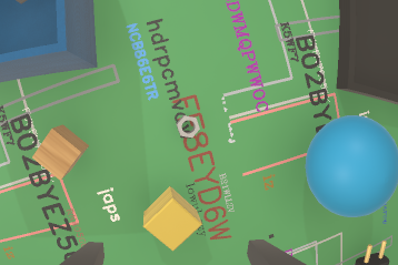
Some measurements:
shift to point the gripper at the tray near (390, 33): 185 millimetres to the right / 123 millimetres up
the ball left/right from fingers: 99 millimetres to the right
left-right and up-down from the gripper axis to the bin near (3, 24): 112 millimetres to the left / 113 millimetres up
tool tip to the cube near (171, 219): 56 millimetres
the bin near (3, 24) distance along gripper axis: 83 millimetres
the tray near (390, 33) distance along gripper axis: 85 millimetres
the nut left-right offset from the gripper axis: 15 millimetres to the right
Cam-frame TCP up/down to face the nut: up
